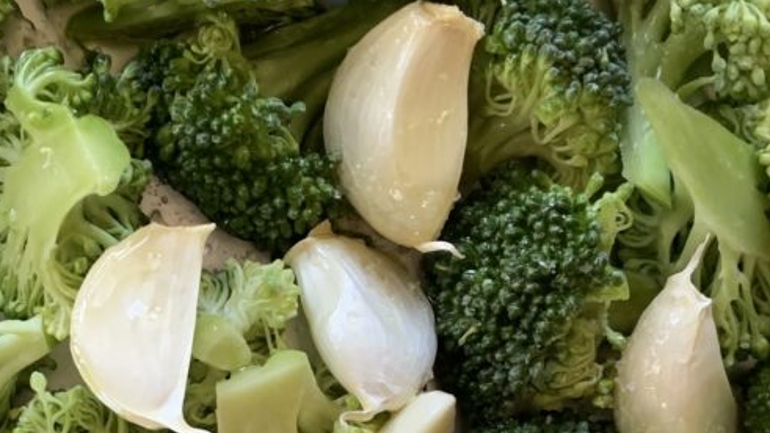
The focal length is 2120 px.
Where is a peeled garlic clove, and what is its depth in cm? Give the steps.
Position in the image: (405, 118)
Opposite edges: (389, 240), (417, 2)
Size in the image = sqrt((417 - 389)^2 + (240 - 2)^2) = 240 px
Actual size: about 3.4 cm
Distance = focal length * actual size / size in the image = 2120 * 3.4 / 240 = 30.0 cm
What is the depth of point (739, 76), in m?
0.30
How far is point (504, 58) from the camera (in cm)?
29.8
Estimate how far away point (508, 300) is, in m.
0.30
